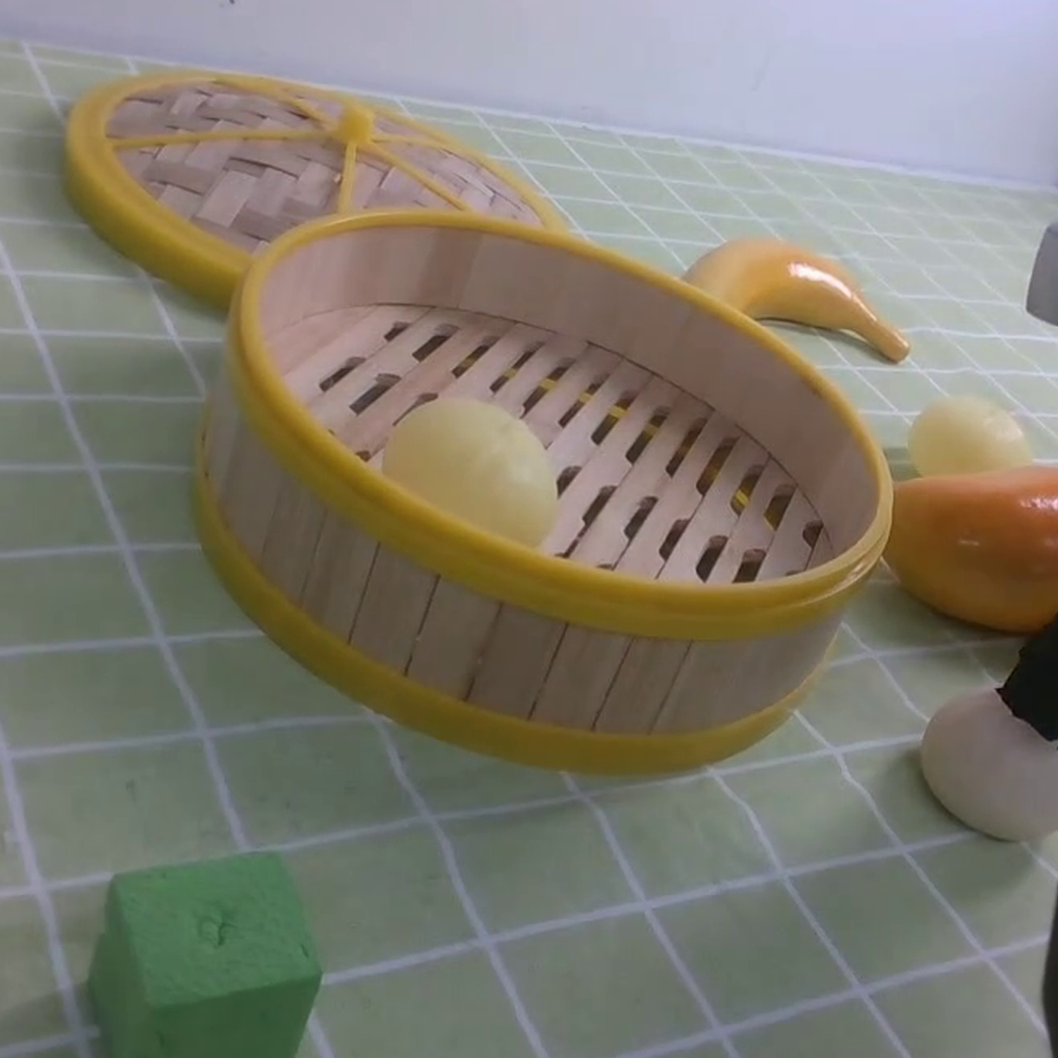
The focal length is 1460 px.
### Can you confirm whether the steamer basket located at (617, 651) is narrower than 40 centimetres?
[A] Yes
[B] No
[A] Yes

### If the robot picked up the steamer basket located at (617, 651), which horizontal direction would it need to carry it to reach the green cube located at (209, 958)?
[A] right
[B] left
[B] left

### Toward the steamer basket located at (617, 651) in the image: is the green cube located at (209, 958) moved up or down?
[A] down
[B] up
[B] up

